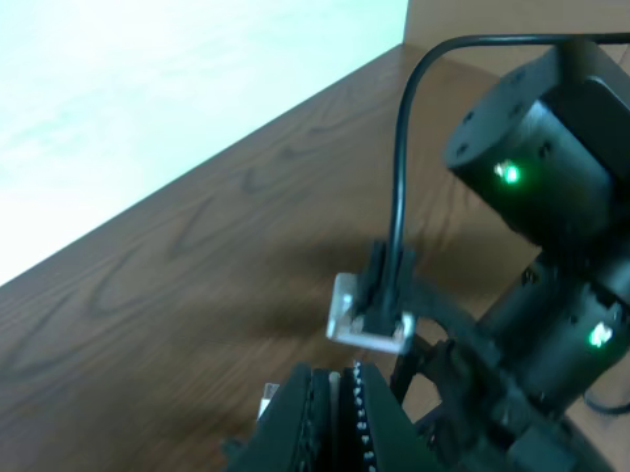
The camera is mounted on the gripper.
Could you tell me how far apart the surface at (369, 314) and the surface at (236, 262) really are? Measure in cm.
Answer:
33.1
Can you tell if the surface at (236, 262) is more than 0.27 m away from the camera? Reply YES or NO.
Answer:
YES
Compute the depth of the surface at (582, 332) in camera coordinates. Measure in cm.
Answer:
18.0
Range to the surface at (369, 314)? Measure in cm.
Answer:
18.8
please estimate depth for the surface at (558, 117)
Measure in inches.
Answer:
6.1
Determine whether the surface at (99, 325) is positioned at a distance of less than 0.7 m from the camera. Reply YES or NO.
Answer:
YES
